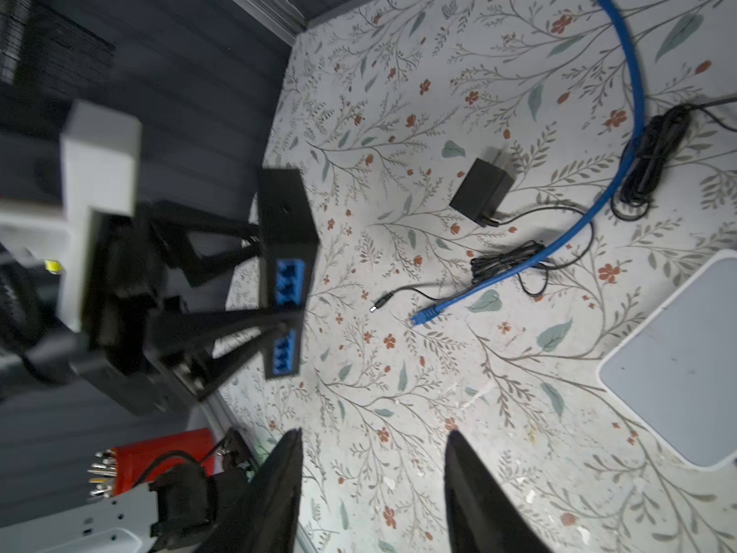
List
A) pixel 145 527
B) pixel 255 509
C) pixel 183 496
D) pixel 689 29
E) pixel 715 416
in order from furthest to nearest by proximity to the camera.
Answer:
pixel 183 496 > pixel 145 527 > pixel 689 29 > pixel 715 416 > pixel 255 509

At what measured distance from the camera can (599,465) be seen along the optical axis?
0.219 metres

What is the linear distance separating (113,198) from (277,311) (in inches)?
3.47

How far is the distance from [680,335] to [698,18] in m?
0.210

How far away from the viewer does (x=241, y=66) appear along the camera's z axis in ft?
2.046

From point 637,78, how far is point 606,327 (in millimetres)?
176

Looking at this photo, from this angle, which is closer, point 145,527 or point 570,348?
point 570,348

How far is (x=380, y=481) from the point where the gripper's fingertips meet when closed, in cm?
29.9

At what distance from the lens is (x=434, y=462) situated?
0.305 m

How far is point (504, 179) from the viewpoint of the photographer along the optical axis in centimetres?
27.2

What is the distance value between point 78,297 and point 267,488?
13.6 centimetres

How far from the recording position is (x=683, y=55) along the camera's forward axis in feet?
0.702

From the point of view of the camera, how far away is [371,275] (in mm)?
398

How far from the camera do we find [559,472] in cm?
23.4

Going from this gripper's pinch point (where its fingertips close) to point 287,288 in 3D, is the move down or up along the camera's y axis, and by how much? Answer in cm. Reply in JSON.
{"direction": "up", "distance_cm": 4.2}

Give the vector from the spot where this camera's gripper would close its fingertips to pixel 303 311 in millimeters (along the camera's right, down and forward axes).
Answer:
(-40, -29, 94)

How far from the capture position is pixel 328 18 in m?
0.563

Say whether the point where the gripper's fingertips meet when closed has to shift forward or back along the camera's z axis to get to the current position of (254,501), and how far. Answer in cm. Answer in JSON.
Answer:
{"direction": "back", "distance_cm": 2.8}

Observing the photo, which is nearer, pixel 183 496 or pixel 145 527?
pixel 145 527

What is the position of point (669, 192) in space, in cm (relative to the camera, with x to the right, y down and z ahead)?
(20.9, -5.5, 21.1)

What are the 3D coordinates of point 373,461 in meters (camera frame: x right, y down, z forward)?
(0.005, 0.196, 0.356)

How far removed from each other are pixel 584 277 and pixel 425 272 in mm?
148

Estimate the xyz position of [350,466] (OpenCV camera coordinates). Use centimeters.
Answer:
(-2.2, 21.4, 37.9)

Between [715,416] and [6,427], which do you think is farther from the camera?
[6,427]

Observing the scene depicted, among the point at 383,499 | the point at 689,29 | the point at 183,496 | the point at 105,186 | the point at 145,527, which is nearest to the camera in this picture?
the point at 105,186

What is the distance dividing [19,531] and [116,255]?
34.6 centimetres

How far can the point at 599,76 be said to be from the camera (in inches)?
9.78
